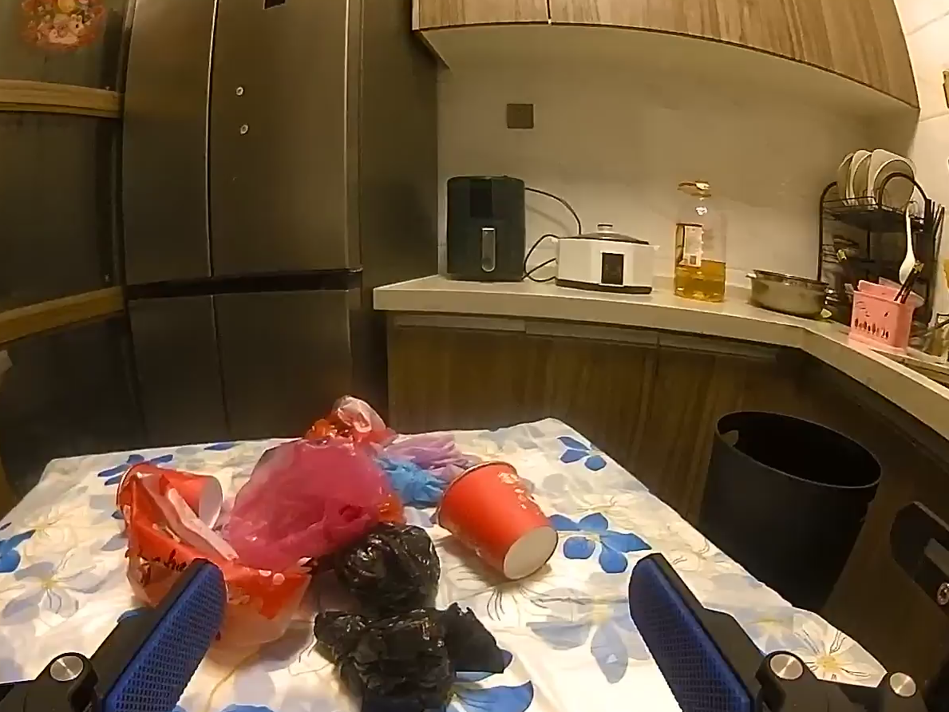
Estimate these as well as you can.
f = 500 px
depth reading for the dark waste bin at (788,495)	15 inches.
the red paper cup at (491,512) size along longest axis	4 inches.
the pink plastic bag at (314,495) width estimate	3 inches.
